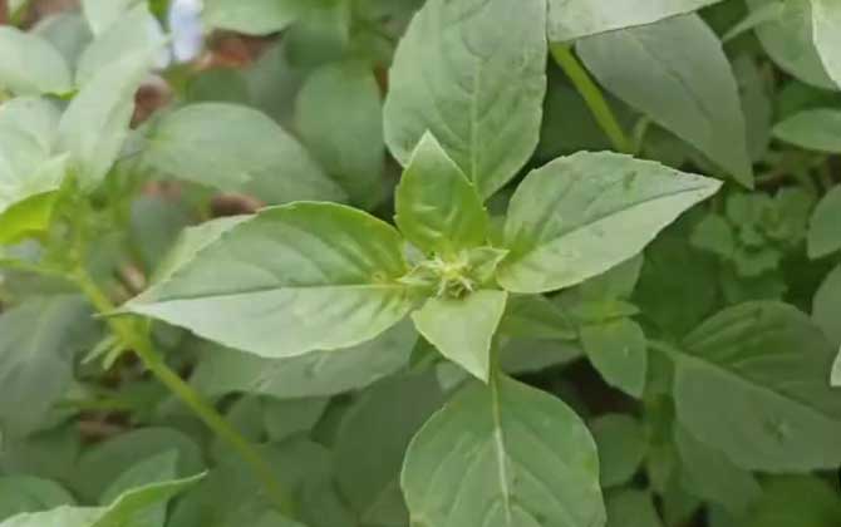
required jaw opening for the young leaf seen at <290, 282>: 2.2 centimetres
max dimension of the young leaf seen at <290, 282>: 4.2 centimetres
longest extent of the pair of opposite leaves seen at <449, 244>: 9.0 centimetres
